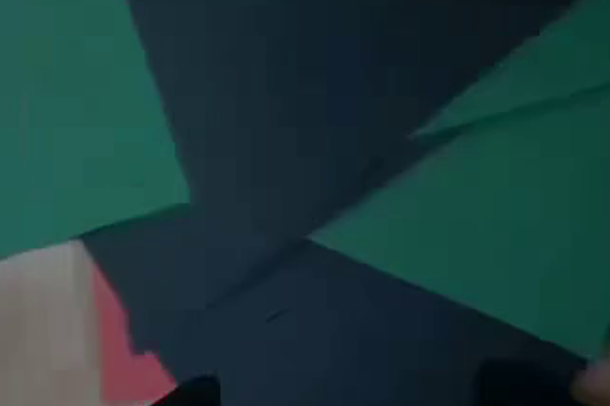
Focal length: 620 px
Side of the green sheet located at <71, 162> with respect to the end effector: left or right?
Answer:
Left, no doubt.
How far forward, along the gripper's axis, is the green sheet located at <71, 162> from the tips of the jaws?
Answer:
120 mm ahead.
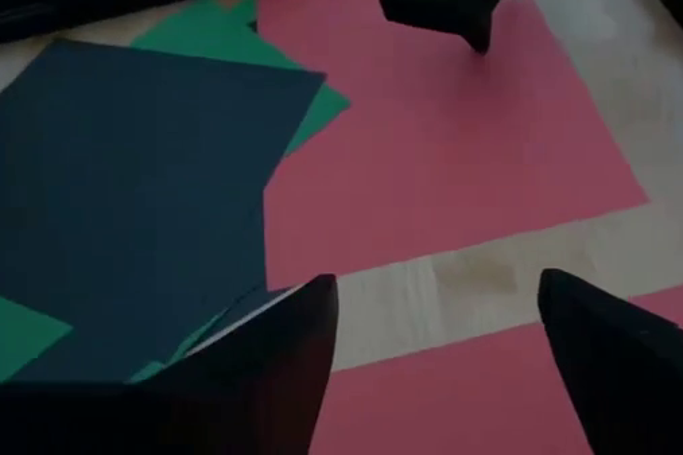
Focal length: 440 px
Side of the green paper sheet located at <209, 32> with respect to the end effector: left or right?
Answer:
Left, no doubt.
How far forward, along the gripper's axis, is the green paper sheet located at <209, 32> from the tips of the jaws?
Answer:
331 mm ahead.
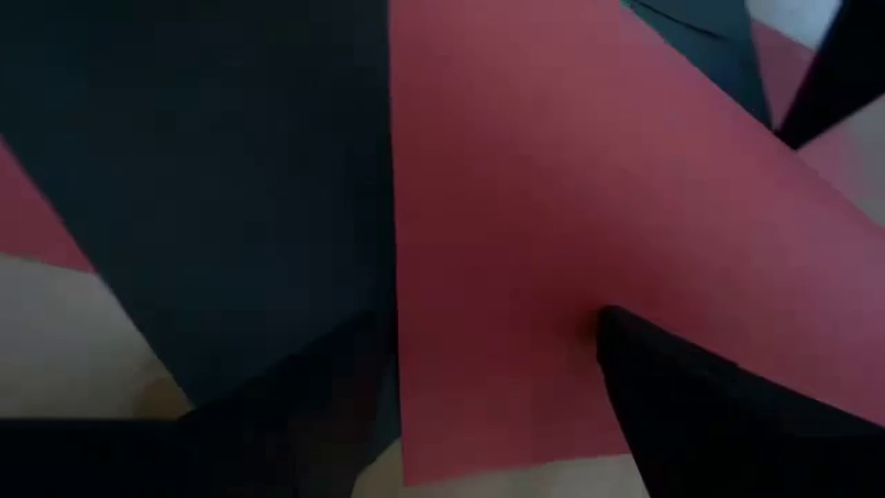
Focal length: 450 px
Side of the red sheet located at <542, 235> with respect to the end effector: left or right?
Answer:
Right, no doubt.
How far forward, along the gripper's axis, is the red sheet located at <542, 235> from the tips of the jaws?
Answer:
13 mm ahead.
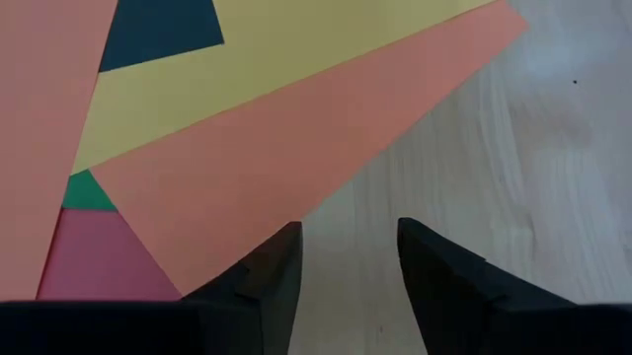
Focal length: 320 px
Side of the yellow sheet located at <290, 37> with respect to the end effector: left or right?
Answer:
Left, no doubt.
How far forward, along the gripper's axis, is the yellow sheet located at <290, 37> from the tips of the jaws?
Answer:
89 mm ahead.
